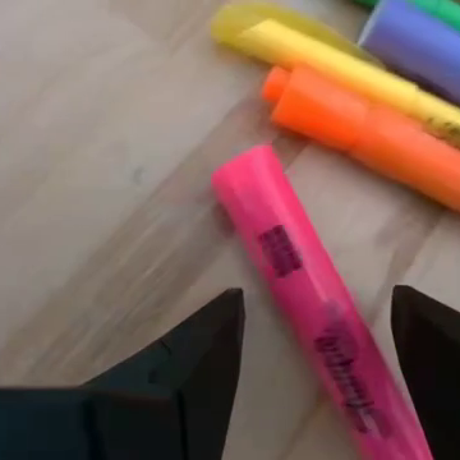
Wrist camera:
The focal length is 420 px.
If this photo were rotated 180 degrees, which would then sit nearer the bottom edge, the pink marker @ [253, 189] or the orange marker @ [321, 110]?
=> the orange marker
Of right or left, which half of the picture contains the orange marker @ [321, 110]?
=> right
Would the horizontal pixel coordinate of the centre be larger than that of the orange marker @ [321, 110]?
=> no
